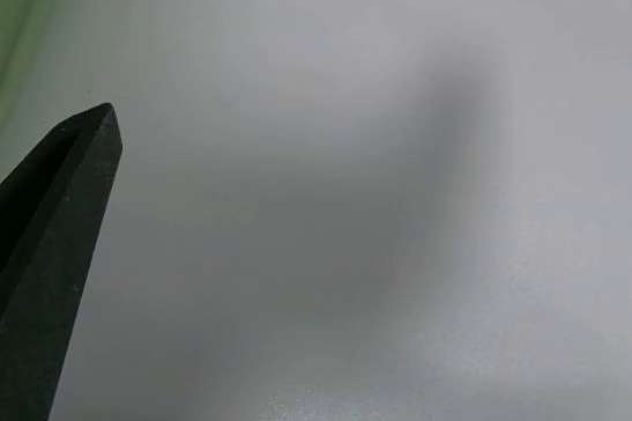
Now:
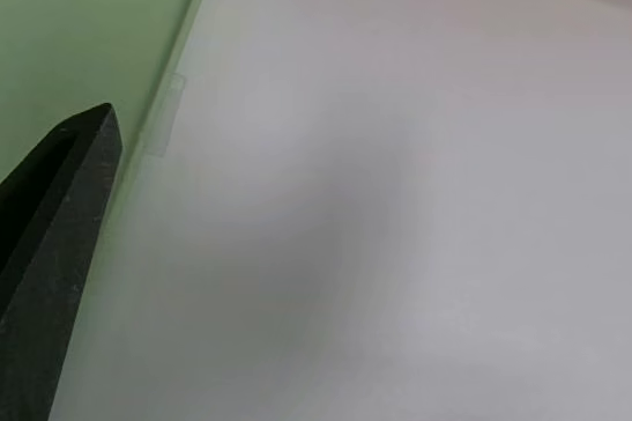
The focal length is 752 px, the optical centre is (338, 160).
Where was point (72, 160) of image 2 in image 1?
on the gripper
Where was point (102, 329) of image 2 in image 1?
[71, 42]
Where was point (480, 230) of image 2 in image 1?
out of view
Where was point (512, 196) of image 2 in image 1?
out of view
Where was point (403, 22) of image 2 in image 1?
out of view
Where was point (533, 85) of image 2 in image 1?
out of view
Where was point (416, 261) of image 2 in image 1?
out of view
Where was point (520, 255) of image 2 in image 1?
out of view
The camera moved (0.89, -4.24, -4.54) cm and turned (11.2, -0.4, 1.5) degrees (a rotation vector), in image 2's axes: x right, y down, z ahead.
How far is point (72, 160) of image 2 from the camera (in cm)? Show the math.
Match in image 1: it moves with the camera, so can't triangulate
Estimated depth ≈ 10.2 cm
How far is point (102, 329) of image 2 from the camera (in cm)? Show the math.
Match in image 1: (71, 42)
Lens distortion: small
Corrected for the turn = (71, 42) rotated by (-11.2, 0.4, -1.5) degrees = (79, 197)
Shift in y = 197 - 329 = -132 px
Pixels from centre = 197 - 160 = 37 px
Depth = (focal length · move down - pixels from centre · move ahead) / shift = (752 · (-4.24) - 37 · (-4.54)) / (-132) = (-3188.48 - (-167.98)) / (-132) = -3020.5 / (-132) = 22.9 cm
